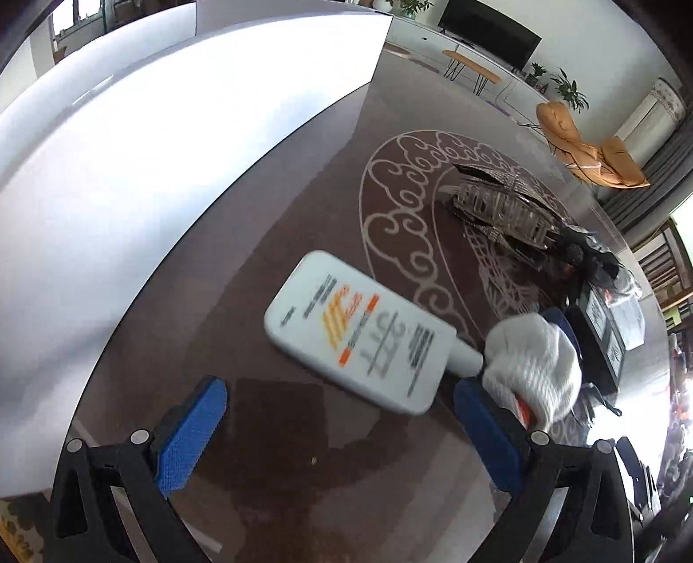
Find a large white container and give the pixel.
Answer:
(136, 140)

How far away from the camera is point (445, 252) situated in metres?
0.199

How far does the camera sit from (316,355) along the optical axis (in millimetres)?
127

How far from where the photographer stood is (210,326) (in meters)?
0.139

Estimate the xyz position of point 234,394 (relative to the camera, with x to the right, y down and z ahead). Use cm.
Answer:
(-5.9, 5.9, 12.7)

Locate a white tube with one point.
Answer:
(357, 335)

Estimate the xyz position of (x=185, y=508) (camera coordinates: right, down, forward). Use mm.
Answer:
(-88, 123, 90)

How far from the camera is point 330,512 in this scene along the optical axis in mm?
109

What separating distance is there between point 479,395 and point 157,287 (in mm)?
180

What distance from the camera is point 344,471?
121 mm

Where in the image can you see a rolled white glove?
(535, 366)

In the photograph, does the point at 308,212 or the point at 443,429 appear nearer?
the point at 443,429

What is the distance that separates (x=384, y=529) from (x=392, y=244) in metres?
0.187

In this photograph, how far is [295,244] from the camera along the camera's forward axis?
17.3 centimetres

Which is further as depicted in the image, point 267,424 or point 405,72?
point 405,72

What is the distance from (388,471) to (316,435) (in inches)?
1.88

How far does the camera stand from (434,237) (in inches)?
7.97

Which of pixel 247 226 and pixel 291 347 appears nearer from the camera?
pixel 291 347

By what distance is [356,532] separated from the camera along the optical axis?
10.5 cm

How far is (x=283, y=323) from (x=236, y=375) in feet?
0.134
